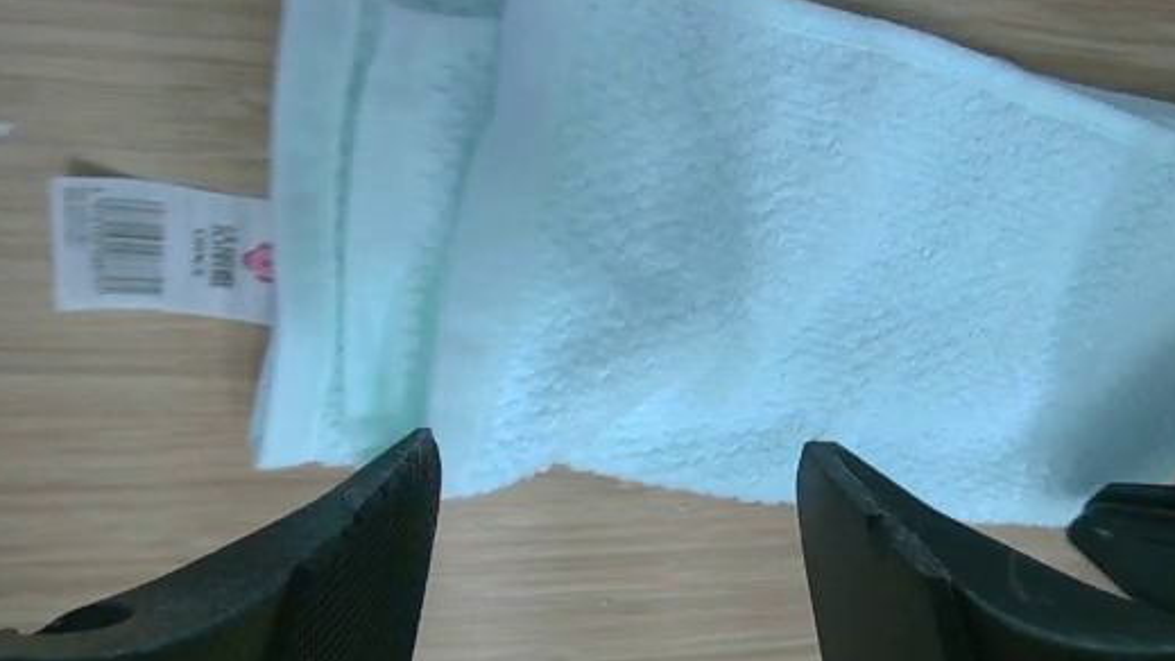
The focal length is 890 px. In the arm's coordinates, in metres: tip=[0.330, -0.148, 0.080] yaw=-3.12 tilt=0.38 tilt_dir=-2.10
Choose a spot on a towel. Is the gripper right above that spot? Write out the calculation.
Towel: pixel (639, 213)
Where the gripper would land: (580, 311)
Offset right in the image ≈ 0.013 m
Offset up in the image ≈ 0.020 m
Image right, in the arm's axes = (cos(yaw), sin(yaw)) = (cos(-3.12), sin(-3.12)) = (-1.000, -0.022)
Image up, in the arm's axes = (-sin(yaw), cos(yaw)) = (0.022, -1.000)
Move = offset right × image right + offset up × image up = 0.013 × (-1.000, -0.022) + 0.020 × (0.022, -1.000) = (-0.013, -0.020) m
New position = tip + move = (0.330, -0.148) + (-0.013, -0.020) = (0.317, -0.168) m
Length of the move = √((-0.013)² + (-0.020)²) = 0.024 m
Lined up (within 0.02 m)? 0.024 ≥ 0.02, so no
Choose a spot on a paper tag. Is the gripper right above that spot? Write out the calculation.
Paper tag: pixel (136, 245)
Where the gripper would land: (580, 311)
Offset right in the image ≈ -0.089 m
Offset up in the image ≈ 0.016 m
Image right, in the arm's axes = (cos(yaw), sin(yaw)) = (cos(-3.12), sin(-3.12)) = (-1.000, -0.022)
Image up, in the arm's axes = (-sin(yaw), cos(yaw)) = (0.022, -1.000)
Move = offset right × image right + offset up × image up = -0.089 × (-1.000, -0.022) + 0.016 × (0.022, -1.000) = (0.089, -0.014) m
New position = tip + move = (0.330, -0.148) + (0.089, -0.014) = (0.419, -0.162) m
Length of the move = √(0.089² + (-0.014)²) = 0.090 m
Lined up (within 0.02 m)? 0.090 ≥ 0.02, so no
